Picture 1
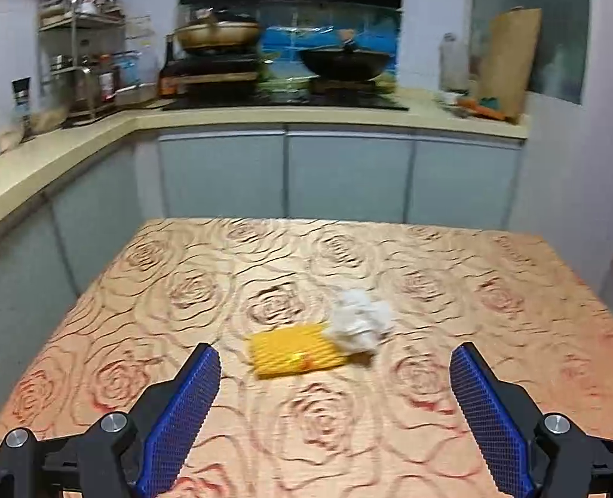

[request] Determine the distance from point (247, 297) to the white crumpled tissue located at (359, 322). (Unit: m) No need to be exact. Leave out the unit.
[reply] 0.14
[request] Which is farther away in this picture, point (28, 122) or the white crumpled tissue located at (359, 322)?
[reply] point (28, 122)
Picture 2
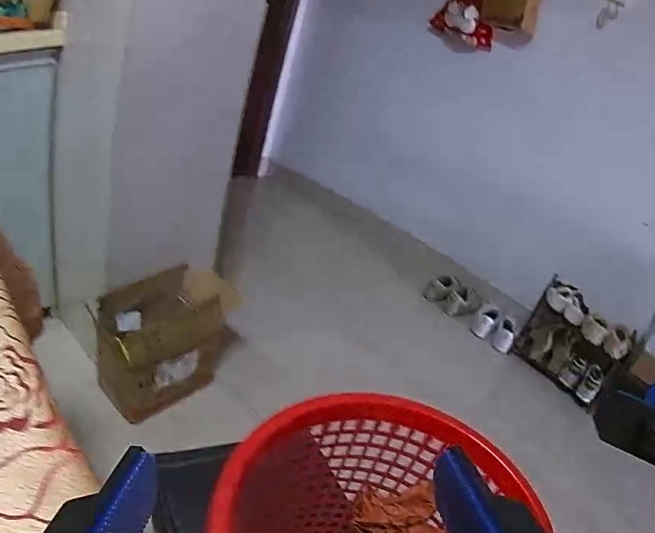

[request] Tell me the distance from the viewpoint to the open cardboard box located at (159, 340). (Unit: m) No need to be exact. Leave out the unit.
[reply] 0.93
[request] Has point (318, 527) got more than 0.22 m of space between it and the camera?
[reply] Yes
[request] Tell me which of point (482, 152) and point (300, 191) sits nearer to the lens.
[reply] point (482, 152)
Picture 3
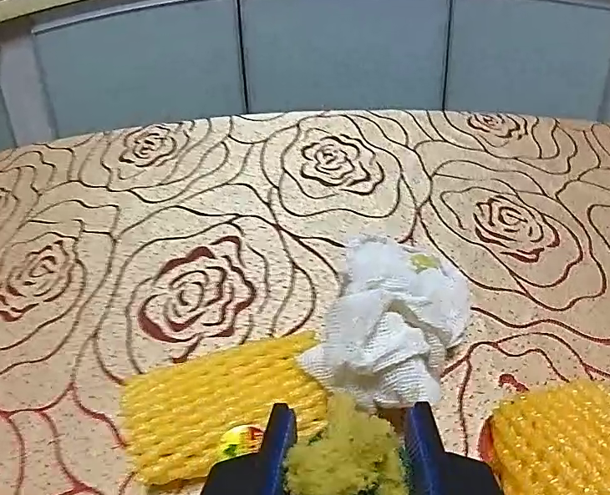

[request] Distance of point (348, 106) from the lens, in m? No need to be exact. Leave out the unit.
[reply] 0.91
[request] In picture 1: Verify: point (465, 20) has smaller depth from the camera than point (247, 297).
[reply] No
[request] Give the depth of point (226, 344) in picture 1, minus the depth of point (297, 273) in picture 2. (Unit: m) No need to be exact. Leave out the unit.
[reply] -1.39
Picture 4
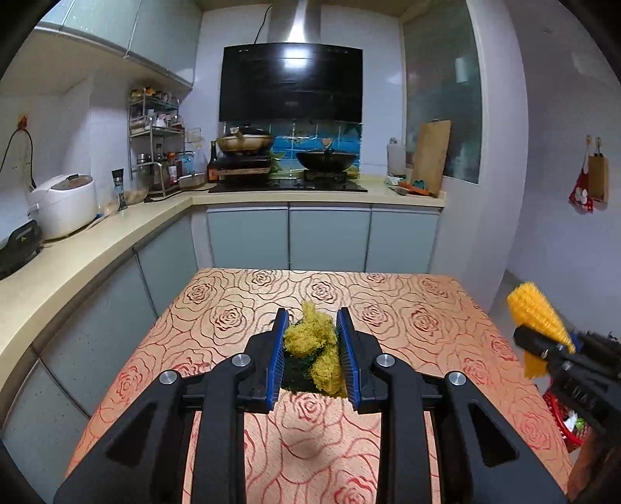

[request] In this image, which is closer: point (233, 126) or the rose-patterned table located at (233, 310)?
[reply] rose-patterned table located at (233, 310)
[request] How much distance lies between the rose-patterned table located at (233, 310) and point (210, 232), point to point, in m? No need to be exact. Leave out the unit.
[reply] 0.69
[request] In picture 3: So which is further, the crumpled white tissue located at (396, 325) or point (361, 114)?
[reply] point (361, 114)
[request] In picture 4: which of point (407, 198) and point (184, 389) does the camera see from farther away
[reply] point (407, 198)
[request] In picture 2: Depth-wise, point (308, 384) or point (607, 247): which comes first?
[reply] point (308, 384)
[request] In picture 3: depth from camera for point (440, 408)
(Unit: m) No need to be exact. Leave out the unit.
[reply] 0.18
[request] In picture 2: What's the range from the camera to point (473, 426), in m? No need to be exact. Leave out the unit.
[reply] 1.28
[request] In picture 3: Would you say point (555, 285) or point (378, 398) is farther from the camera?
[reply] point (555, 285)
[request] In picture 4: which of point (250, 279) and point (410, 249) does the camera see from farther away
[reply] point (410, 249)
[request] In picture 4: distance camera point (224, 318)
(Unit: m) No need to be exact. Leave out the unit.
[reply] 0.40
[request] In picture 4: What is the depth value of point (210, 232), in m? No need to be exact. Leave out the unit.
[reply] 1.00
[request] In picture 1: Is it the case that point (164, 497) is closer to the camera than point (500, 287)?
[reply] Yes
